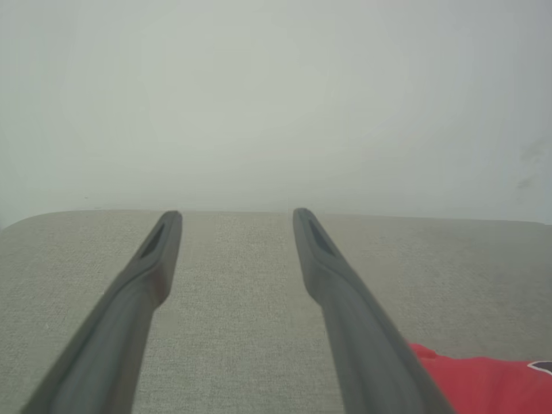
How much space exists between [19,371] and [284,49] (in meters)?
0.634

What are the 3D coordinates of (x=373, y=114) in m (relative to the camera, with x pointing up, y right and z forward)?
(0.211, 0.221, 0.652)

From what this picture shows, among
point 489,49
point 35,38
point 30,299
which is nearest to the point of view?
point 30,299

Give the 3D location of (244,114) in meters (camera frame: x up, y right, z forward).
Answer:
(0.208, -0.071, 0.619)

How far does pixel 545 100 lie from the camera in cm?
67.9

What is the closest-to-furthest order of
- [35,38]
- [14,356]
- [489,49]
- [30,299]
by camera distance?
[14,356] < [30,299] < [35,38] < [489,49]

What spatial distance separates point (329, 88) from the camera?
2.019 feet

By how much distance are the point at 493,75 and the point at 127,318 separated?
0.840m

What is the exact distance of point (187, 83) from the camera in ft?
1.895

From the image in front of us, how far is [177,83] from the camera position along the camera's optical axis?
22.65 inches

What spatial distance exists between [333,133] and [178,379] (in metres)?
0.576

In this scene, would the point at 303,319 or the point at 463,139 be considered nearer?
the point at 303,319

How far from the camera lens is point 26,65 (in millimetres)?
521

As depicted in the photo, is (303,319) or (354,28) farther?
(354,28)

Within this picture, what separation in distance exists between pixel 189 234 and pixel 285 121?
352 mm

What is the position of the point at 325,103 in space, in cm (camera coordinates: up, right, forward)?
(23.1, 10.9, 62.9)

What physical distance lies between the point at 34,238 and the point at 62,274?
133mm

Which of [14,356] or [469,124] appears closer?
[14,356]

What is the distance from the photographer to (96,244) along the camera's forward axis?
38.7cm

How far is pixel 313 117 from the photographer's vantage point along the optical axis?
0.640 metres

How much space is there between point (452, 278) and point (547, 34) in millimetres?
634

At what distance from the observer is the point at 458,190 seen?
30.16 inches

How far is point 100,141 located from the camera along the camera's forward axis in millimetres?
611
